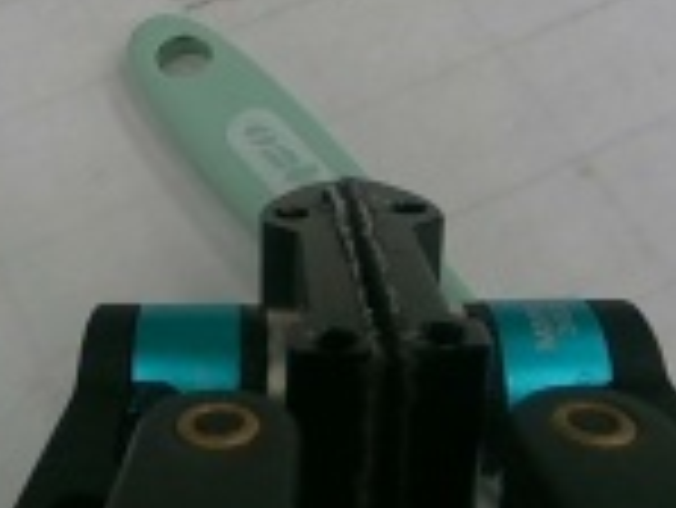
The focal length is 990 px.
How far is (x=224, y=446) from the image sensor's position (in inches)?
2.62

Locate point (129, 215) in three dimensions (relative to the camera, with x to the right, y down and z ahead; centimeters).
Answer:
(-2.6, -0.5, 12.1)

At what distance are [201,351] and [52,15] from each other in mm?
74

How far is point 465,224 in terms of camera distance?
0.123 m

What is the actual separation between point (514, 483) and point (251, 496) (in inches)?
0.81

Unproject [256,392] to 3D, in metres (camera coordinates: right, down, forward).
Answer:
(-0.007, 0.011, 0.080)

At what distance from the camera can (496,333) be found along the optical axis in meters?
0.084

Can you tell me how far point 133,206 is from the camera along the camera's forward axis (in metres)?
0.122

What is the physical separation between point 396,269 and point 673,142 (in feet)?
0.199

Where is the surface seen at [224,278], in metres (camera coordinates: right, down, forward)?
(-0.013, 0.003, 0.114)

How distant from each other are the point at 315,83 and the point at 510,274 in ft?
0.120

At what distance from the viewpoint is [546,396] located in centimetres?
7.4

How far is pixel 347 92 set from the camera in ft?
0.432

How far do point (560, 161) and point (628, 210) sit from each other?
0.034 ft

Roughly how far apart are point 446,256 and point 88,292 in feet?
0.142

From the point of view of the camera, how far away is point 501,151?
12.9 cm

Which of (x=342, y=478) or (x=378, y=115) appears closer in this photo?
(x=342, y=478)

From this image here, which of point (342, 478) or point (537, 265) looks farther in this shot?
point (537, 265)

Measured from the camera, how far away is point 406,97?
0.433 ft

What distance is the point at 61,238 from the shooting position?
11.9 centimetres

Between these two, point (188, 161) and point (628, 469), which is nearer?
point (628, 469)
